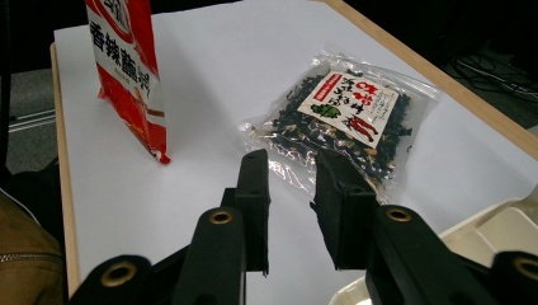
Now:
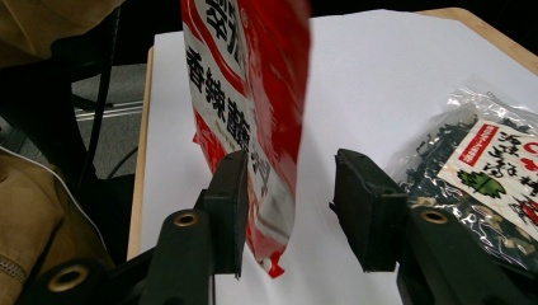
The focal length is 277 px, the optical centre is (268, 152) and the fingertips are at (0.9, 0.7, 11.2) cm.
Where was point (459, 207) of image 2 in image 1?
[310, 127]
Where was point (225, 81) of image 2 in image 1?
[118, 38]
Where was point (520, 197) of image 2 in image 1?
[349, 116]
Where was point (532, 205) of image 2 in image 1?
[356, 119]
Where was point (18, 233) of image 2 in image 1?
out of view
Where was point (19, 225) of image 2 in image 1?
out of view
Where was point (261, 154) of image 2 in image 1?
[144, 70]
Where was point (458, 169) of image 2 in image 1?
[311, 104]
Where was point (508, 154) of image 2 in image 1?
[345, 91]
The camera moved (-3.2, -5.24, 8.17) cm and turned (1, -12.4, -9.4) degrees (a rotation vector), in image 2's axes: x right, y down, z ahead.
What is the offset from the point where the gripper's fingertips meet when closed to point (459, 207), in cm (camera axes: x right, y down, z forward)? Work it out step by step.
In image 1: (310, 127)
Lens distortion: small
Corrected for the turn = (310, 127) rotated by (-1, 12.4, 9.4) degrees = (378, 143)
Shift in x = 378 - 459 = -81 px
Pixels from centre = 378 - 268 = 110 px
Depth = (focal length * move right - pixels from centre * move ahead) / shift = (277 * (-3.2) - 110 * 8.17) / (-81) = (-886.4 - 898.7) / (-81) = -1785.1 / (-81) = 22.0 cm
Right of the camera ~ 15.4 cm
Down from the camera ~ 4.4 cm
Offset = (right, down, depth) - fingertips = (15.4, 4.4, 22.0) - (0.9, 0.7, 11.2) = (14.5, 3.7, 10.8) cm
Would the fingertips close on that exact spot? no
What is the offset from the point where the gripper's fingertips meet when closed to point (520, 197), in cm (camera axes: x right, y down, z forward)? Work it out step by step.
In image 1: (349, 116)
Lens distortion: small
Corrected for the turn = (349, 116) rotated by (-1, 12.4, 9.4) degrees = (424, 138)
Shift in x = 424 - 520 = -96 px
Pixels from centre = 424 - 268 = 156 px
Depth = (focal length * move right - pixels from centre * move ahead) / shift = (277 * (-3.2) - 156 * 8.17) / (-96) = (-886.4 - 1274.52) / (-96) = -2160.92 / (-96) = 22.5 cm
Right of the camera ~ 20.7 cm
Down from the camera ~ 3.7 cm
Offset = (right, down, depth) - fingertips = (20.7, 3.7, 22.5) - (0.9, 0.7, 11.2) = (19.8, 3.0, 11.3) cm
Would the fingertips close on that exact spot? no
